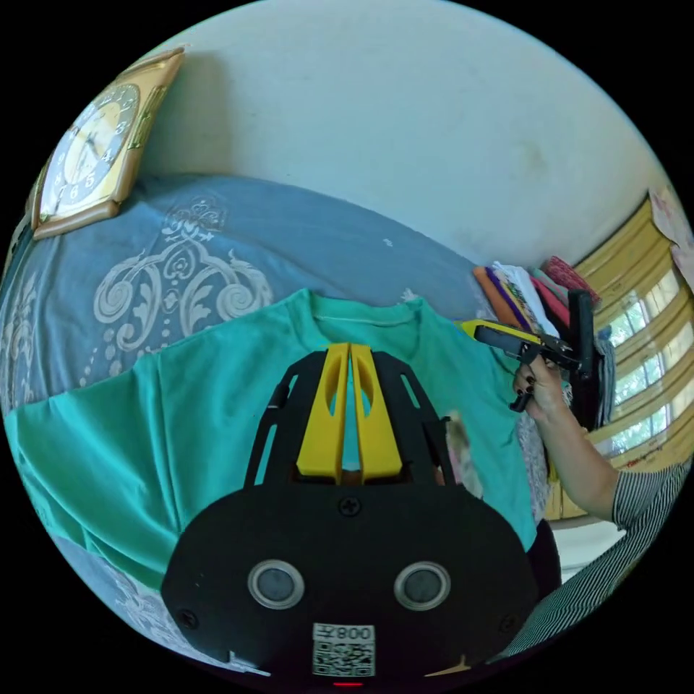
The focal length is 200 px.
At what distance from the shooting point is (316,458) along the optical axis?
0.06 meters

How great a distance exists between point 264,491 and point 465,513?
0.196 ft

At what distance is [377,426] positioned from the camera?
7.6cm

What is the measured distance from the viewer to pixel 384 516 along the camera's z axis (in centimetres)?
4.4

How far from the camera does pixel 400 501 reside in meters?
0.05

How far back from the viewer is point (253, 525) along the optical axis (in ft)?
0.13

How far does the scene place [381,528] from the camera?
0.04 meters

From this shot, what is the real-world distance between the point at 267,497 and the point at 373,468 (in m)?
0.04

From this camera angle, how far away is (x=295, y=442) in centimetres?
6.9

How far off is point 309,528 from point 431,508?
0.03 m

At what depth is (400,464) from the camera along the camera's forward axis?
2.47 inches

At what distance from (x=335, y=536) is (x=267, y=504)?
0.02 meters

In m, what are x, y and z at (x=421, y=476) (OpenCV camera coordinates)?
(0.024, 0.041, 0.058)

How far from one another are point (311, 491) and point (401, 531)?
0.090 ft

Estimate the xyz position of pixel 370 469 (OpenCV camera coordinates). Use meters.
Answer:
(0.007, 0.039, 0.062)

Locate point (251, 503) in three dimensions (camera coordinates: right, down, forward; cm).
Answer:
(-2.9, 4.3, 4.6)

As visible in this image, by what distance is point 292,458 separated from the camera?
64 mm
